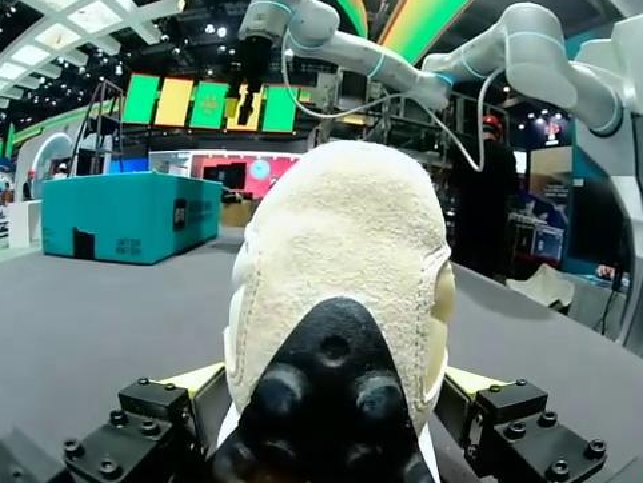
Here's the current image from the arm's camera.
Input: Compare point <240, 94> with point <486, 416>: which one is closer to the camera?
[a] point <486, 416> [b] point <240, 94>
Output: [a]
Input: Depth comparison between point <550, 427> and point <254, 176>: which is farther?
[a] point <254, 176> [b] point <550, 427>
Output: [a]
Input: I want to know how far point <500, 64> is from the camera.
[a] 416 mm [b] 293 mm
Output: [a]
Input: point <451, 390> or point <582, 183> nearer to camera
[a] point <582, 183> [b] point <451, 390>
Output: [b]
